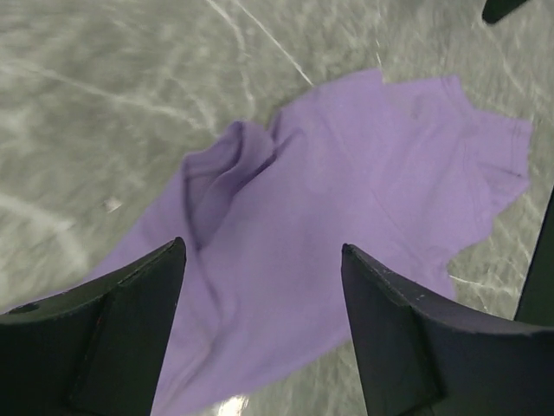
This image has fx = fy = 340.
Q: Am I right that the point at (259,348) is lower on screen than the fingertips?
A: Yes.
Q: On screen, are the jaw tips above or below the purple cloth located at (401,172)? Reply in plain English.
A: In the image, the jaw tips are below the purple cloth located at (401,172).
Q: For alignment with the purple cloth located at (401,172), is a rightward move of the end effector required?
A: yes
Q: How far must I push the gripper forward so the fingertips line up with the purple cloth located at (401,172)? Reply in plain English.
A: 17.0cm along the approach axis.
